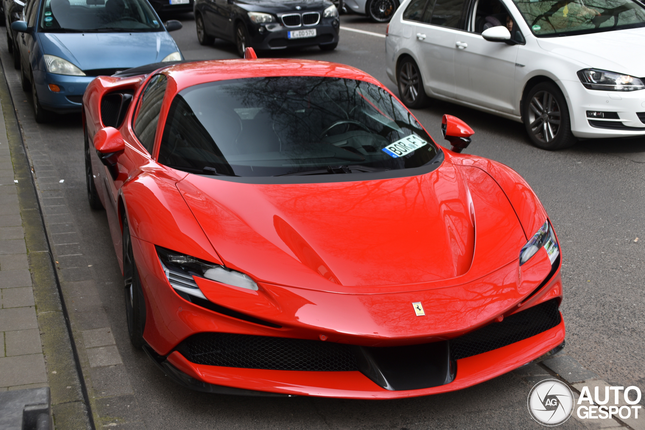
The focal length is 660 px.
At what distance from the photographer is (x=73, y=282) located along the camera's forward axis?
431 cm

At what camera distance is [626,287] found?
13.4 feet

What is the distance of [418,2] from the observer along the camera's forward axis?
29.1 feet

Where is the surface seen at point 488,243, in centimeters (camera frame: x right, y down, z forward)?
(77, 13, 304)

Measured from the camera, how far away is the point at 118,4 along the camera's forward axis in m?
9.14

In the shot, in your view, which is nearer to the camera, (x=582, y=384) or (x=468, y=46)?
(x=582, y=384)

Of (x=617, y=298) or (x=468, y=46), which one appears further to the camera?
(x=468, y=46)

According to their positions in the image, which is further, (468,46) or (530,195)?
(468,46)

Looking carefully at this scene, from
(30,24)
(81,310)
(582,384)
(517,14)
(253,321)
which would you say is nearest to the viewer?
(253,321)

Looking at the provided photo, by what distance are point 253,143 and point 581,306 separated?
6.98 ft

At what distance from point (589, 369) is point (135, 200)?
241 centimetres

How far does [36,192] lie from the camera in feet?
19.5

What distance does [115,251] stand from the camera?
4562 millimetres

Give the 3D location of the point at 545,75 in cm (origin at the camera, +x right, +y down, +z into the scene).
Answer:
(231, -145, 684)

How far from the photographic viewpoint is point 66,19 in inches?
342

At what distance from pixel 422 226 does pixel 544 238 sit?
2.02 feet

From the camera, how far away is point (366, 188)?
3.38m

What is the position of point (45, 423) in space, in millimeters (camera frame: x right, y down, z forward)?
(-1099, 829, 2613)

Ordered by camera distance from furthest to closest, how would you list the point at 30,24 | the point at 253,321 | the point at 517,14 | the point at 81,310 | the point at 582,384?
the point at 30,24 → the point at 517,14 → the point at 81,310 → the point at 582,384 → the point at 253,321

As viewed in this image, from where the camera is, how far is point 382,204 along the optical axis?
128 inches

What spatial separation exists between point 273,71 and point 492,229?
1.83 metres

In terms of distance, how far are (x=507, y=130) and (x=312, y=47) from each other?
7478 millimetres

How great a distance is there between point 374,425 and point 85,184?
4429 millimetres
